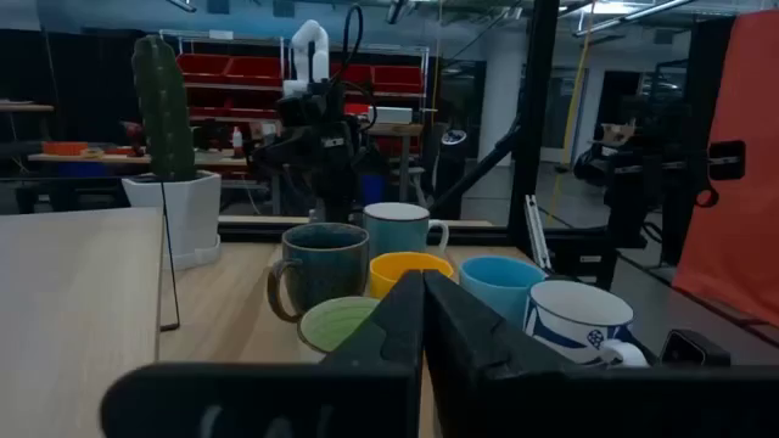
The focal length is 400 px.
1. Suppose the dark mug at (323,263) is moved to where the white handle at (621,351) now sits. Which way does it go in the image, left or right?
right
2. If I crop a thin strip at a time from the right side, which of the white handle or the teal mug at (398,223) stays in the picture longer?
the teal mug
3. Would the teal mug at (398,223) take up more of the picture if it were relocated to the white handle's position?
yes
4. Lowering the maximum range of a depth filter until one of the white handle or the teal mug at (398,223) is dropped, which goes first?
the teal mug
